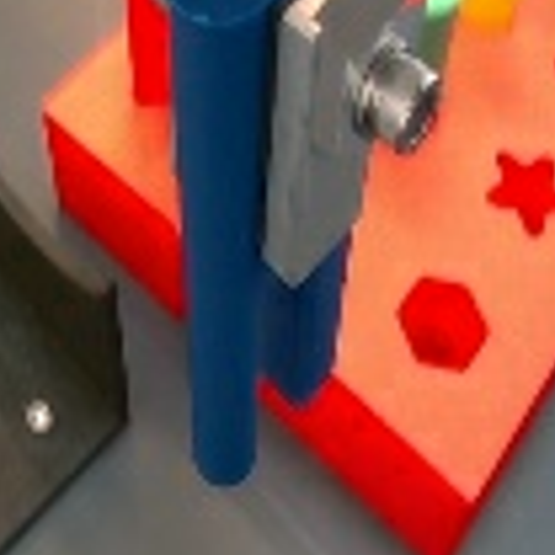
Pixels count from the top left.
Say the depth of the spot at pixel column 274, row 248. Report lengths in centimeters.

13.7cm

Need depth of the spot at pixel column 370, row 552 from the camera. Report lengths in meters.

0.342m

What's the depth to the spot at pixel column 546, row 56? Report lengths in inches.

16.4in

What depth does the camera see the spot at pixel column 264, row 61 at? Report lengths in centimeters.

11.8cm

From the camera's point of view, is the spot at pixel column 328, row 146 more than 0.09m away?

Yes

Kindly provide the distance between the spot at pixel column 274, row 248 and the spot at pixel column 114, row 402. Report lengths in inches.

9.0in

